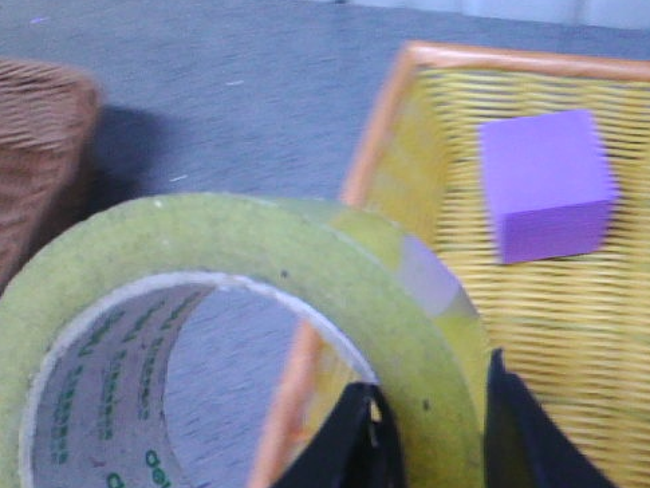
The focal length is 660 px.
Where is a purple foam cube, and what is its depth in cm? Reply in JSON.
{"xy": [550, 183], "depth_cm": 34.2}
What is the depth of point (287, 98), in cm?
49.3
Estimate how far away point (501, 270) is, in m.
0.392
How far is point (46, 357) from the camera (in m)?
0.107
